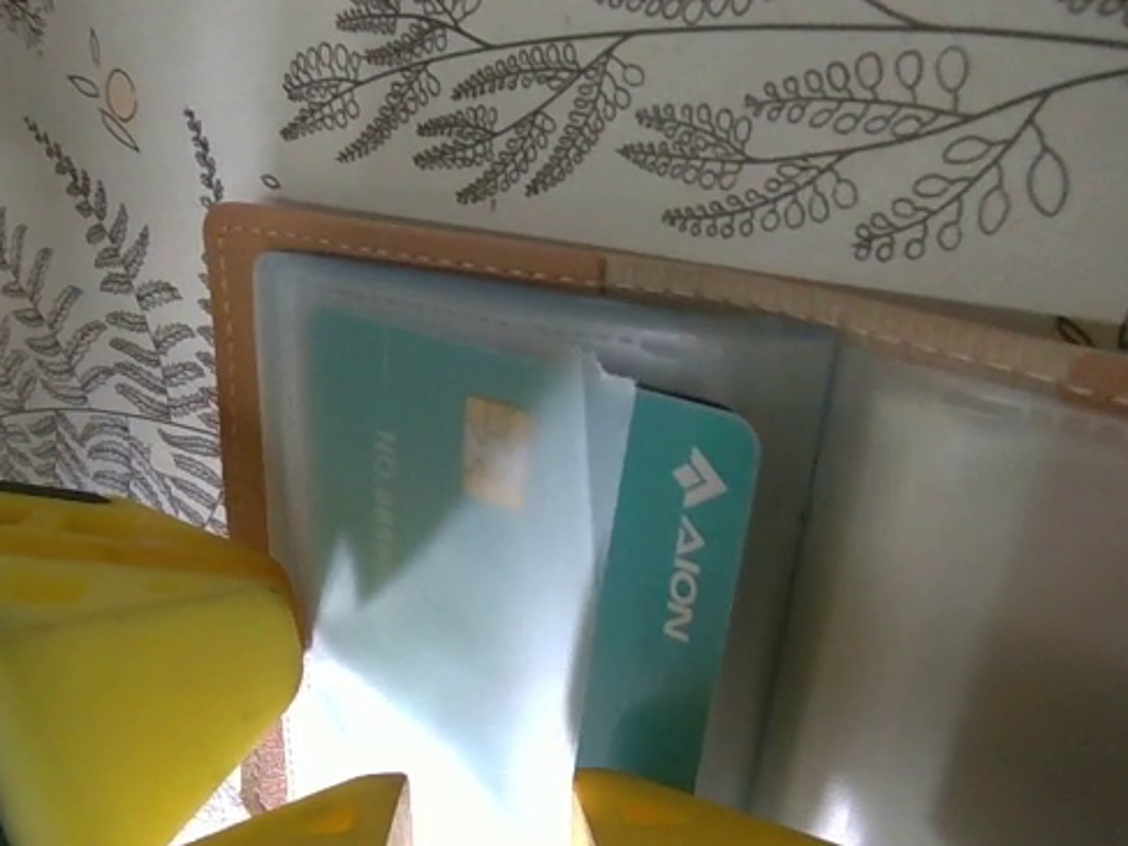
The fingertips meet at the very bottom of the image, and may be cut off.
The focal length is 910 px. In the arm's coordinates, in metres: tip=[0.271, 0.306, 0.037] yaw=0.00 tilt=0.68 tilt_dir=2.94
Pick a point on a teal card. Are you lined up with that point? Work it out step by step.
Teal card: pixel (689, 480)
Where the gripper would land if lowered straight down: (554, 757)
Error right in the image ≈ 0.015 m
Error up in the image ≈ 0.037 m
Image right, in the arm's axes = (cos(yaw), sin(yaw)) = (cos(0.00), sin(0.00)) = (1.000, 0.000)
Image up, in the arm's axes = (-sin(yaw), cos(yaw)) = (0.000, 1.000)
Move = error right × image right + error up × image up = 0.015 × (1.000, 0.000) + 0.037 × (0.000, 1.000) = (0.015, 0.037) m
Goal = tip + move = (0.271, 0.306) + (0.015, 0.037) = (0.286, 0.343) m
Distance to move = √(0.015² + 0.037²) = 0.040 m
Lined up (within 0.02 m)? 0.040 ≥ 0.02, so no
